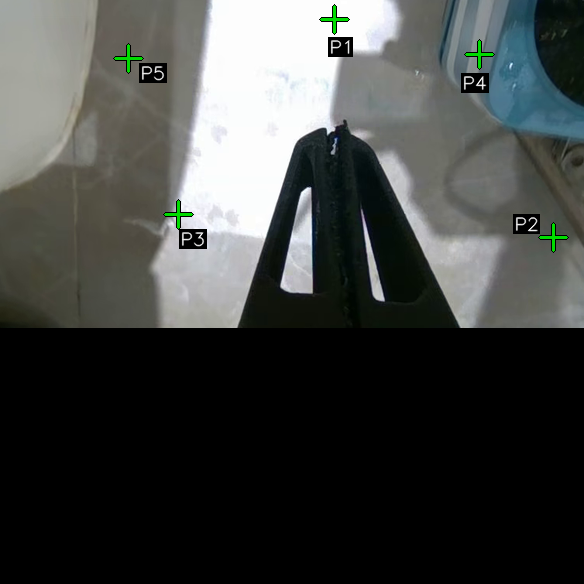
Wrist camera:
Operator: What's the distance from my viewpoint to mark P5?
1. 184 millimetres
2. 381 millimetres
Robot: 2
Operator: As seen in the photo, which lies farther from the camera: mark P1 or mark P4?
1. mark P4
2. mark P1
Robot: 2
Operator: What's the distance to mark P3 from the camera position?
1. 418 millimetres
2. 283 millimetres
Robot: 1
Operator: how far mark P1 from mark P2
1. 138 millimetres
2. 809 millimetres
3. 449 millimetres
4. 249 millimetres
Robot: 4
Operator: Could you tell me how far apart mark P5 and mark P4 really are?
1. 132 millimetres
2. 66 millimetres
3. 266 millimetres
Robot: 3
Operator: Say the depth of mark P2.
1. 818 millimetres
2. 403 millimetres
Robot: 2
